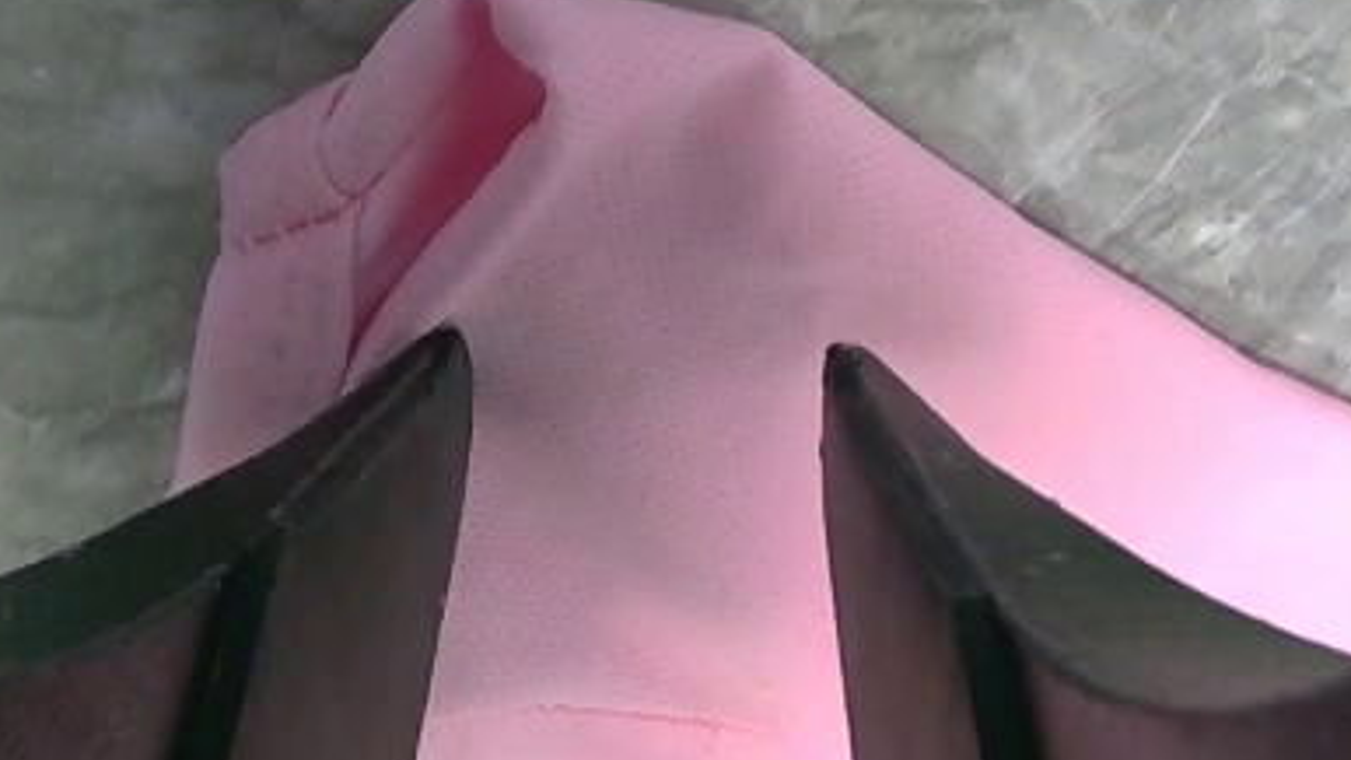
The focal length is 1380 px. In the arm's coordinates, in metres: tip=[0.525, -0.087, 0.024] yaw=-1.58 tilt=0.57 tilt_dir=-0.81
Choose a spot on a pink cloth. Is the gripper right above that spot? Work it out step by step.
Pink cloth: at (645, 208)
Going straight down, the gripper lands at: (607, 330)
Gap right in the image ≈ 0.005 m
Gap up in the image ≈ 0.015 m
Image right, in the arm's axes = (cos(yaw), sin(yaw)) = (cos(-1.58), sin(-1.58)) = (-0.009, -1.000)
Image up, in the arm's axes = (-sin(yaw), cos(yaw)) = (1.000, -0.009)
Move = gap right × image right + gap up × image up = 0.005 × (-0.009, -1.000) + 0.015 × (1.000, -0.009) = (0.015, -0.005) m
Goal = tip + move = (0.525, -0.087) + (0.015, -0.005) = (0.540, -0.092) m
Distance to move = √(0.015² + (-0.005)²) = 0.016 m
Lined up (within 0.02 m)? 0.016 < 0.02, so yes
